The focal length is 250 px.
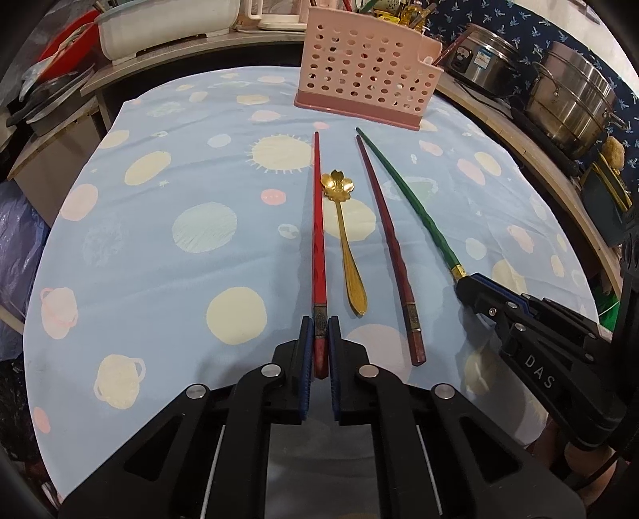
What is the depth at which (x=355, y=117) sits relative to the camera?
0.286m

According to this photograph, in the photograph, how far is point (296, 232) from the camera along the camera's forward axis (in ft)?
0.556

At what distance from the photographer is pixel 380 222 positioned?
0.187 meters

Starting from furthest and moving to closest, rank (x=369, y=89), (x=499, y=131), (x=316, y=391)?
(x=499, y=131) → (x=369, y=89) → (x=316, y=391)

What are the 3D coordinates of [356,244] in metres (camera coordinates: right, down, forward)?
(0.026, -0.010, 0.172)

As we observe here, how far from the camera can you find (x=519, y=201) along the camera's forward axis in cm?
26.6

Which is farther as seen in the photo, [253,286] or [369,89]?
[369,89]

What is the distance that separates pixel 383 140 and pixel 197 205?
219 mm

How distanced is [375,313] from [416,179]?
0.512ft

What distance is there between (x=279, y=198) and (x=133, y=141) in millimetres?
214

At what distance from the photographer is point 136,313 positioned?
0.119 meters

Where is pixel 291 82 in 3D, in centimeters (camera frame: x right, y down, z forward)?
(-4.9, -30.0, 33.8)

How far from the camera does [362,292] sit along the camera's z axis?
147mm

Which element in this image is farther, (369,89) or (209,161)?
(369,89)

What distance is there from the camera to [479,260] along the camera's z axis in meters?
0.184

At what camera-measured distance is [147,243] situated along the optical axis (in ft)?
0.475

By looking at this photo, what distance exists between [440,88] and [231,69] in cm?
49.3

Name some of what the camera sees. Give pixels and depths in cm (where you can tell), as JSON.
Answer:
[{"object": "white tub", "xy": [167, 24]}, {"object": "blue planet-print cloth", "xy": [179, 247], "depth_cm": 14.8}, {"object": "dark red chopstick", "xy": [389, 243], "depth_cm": 17.5}, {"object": "gold flower spoon", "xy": [347, 243], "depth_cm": 17.1}, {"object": "pink perforated utensil basket", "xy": [365, 85], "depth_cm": 25.2}]
